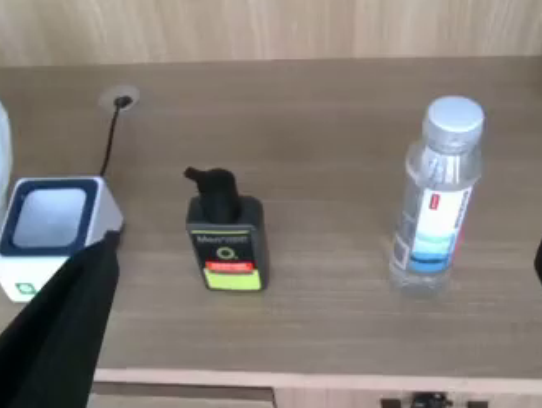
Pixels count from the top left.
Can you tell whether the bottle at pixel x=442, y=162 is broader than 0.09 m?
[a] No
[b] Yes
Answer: [a]
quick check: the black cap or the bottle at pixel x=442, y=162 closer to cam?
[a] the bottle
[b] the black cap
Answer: [a]
